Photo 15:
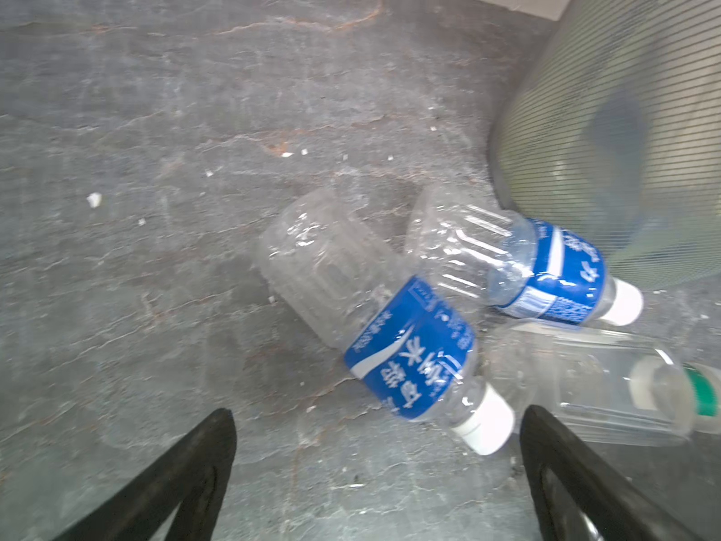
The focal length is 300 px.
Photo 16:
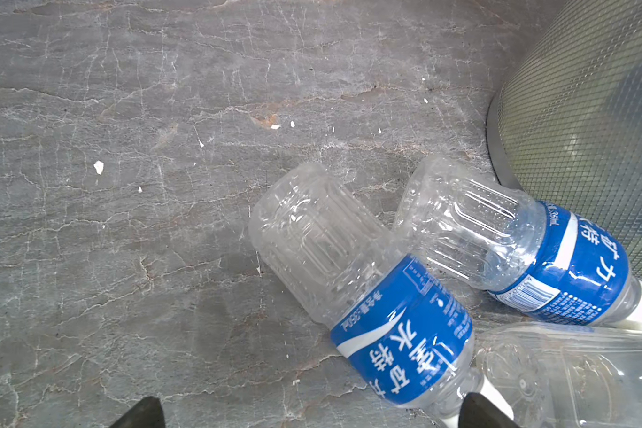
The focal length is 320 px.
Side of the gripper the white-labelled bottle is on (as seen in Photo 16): right
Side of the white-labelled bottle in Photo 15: right.
